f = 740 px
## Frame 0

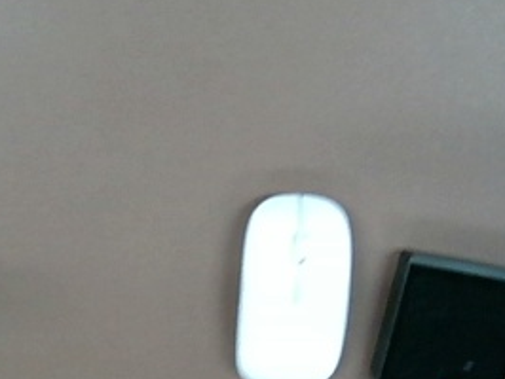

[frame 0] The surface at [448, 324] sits 42.0 centimetres from the camera.
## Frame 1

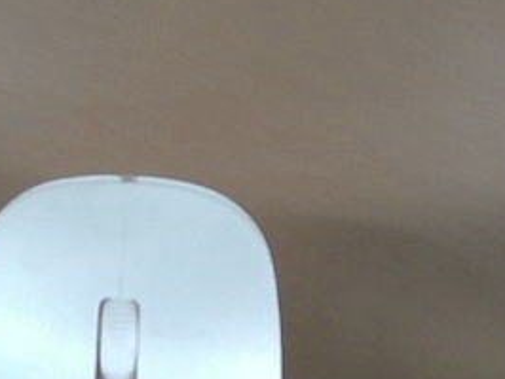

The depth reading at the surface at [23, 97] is 23.3 centimetres.
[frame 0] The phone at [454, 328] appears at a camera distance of 42.1 centimetres.
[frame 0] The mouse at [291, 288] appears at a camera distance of 40.0 centimetres.
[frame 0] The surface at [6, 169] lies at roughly 40.2 centimetres from the camera.
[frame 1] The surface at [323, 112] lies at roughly 24.0 centimetres from the camera.
